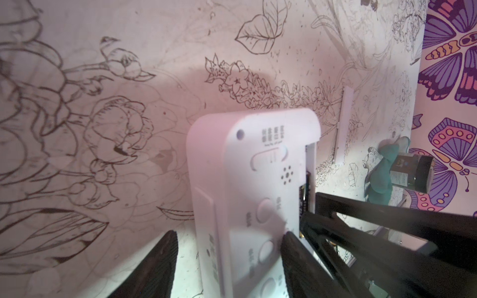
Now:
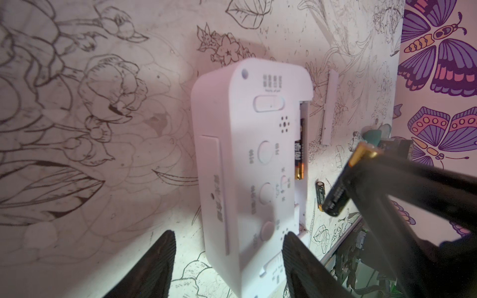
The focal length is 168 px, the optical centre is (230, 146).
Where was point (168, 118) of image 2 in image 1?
[173, 153]
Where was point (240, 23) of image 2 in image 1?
[250, 50]
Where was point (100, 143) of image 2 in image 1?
[105, 185]
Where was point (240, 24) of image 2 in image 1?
[250, 51]
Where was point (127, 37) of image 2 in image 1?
[133, 77]
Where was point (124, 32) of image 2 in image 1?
[131, 73]
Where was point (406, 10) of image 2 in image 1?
[429, 15]
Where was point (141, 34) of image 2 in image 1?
[147, 73]
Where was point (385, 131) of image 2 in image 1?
[402, 145]
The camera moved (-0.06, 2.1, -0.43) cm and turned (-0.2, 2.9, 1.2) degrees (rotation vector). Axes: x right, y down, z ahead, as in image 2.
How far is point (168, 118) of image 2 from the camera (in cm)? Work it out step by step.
Same point in image 1: (173, 153)
Lens distortion: small
Without the rotation = (173, 153) rotated by (0.2, -2.9, -1.2) degrees = (164, 154)
Parallax in y = 154 - 118 = 36 px
Pixels from centre = 154 - 146 = 8 px
Depth = (focal length * move down - pixels from centre * move ahead) / parallax = (168 * 2.1 - 8 * (-0.43)) / 36 = (352.8 - (-3.44)) / 36 = 356.24 / 36 = 9.9 cm
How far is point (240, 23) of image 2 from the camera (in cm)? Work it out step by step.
Same point in image 1: (250, 50)
Lens distortion: small, but non-square pixels can throw off triangulation
Depth: about 13.1 cm
